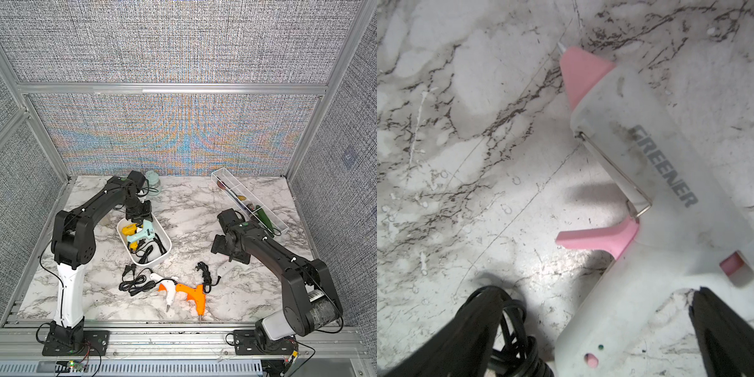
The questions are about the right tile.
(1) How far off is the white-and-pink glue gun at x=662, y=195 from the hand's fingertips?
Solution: 54 millimeters
